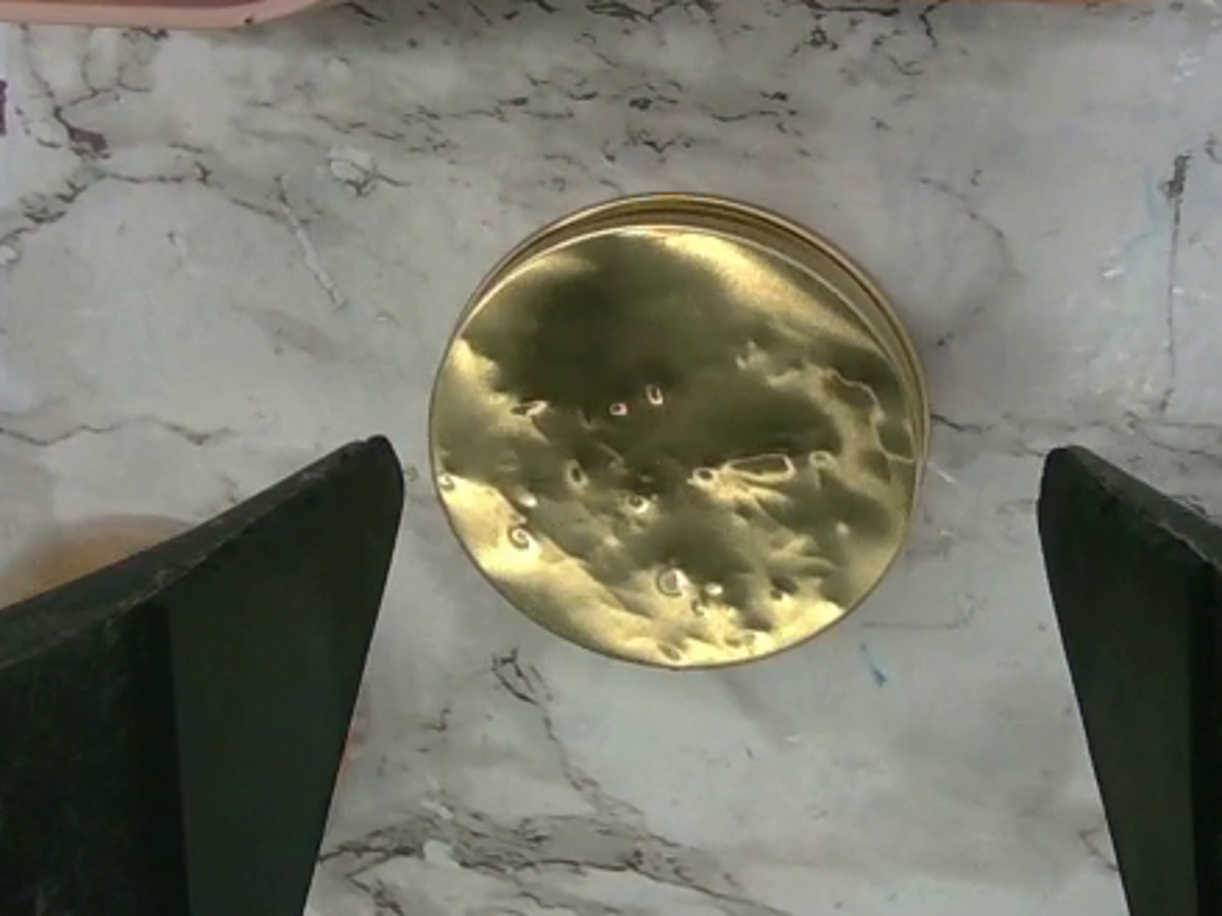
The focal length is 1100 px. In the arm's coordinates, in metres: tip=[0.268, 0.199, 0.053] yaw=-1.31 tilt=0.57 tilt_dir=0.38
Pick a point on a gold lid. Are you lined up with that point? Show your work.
Gold lid: pixel (683, 407)
Where the gripper would land: (736, 401)
Error right in the picture ≈ -0.009 m
Error up in the picture ≈ -0.001 m
Picture right, in the arm's axes = (cos(yaw), sin(yaw)) = (cos(-1.31), sin(-1.31)) = (0.258, -0.966)
Picture up, in the arm's axes = (-sin(yaw), cos(yaw)) = (0.966, 0.258)
Move = error right * picture right + error up * picture up = -0.009 * (0.258, -0.966) + (-0.001) * (0.966, 0.258) = (-0.003, 0.008) m
New position = tip + move = (0.268, 0.199) + (-0.003, 0.008) = (0.265, 0.207) m
Length of the move = sqrt((-0.003)^2 + 0.008^2) = 0.009 m
Lined up (within 0.02 m)? 0.009 < 0.02, so yes
